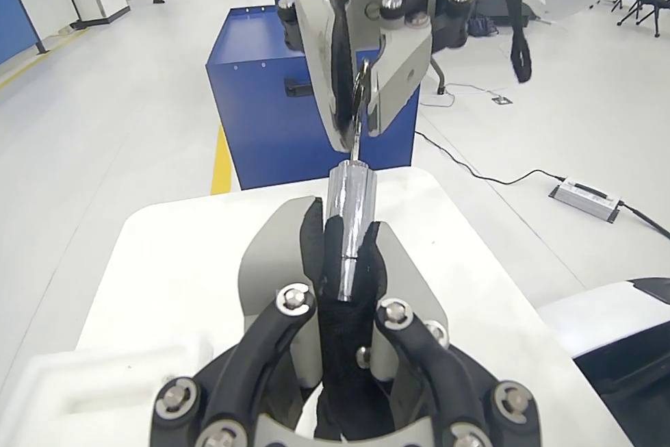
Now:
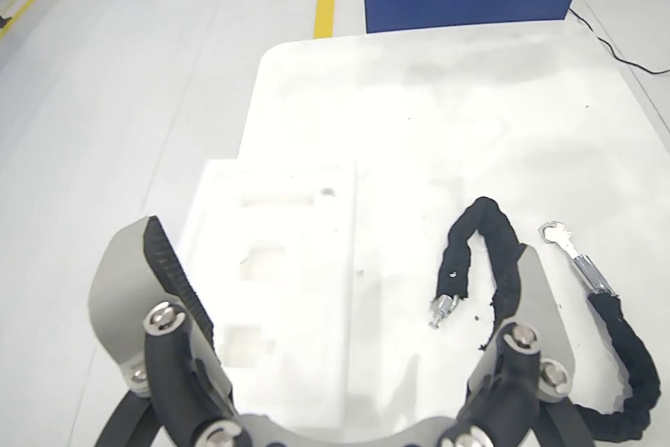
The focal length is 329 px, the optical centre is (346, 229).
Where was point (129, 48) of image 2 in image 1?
[13, 199]
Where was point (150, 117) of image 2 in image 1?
[27, 272]
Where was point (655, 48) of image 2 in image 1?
[504, 164]
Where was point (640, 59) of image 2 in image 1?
[494, 174]
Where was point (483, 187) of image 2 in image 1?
hidden
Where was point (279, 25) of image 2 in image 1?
[179, 170]
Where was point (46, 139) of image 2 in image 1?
out of view
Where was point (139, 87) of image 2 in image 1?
[19, 240]
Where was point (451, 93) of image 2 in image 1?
hidden
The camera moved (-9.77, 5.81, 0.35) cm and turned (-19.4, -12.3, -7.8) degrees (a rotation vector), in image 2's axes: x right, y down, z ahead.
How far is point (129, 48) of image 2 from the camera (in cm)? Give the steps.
In image 1: (13, 199)
Lens distortion: too large to triangulate
Depth: about 176.2 cm
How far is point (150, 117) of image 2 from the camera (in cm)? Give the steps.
In image 1: (27, 272)
Lens distortion: too large to triangulate
Depth: about 146.3 cm
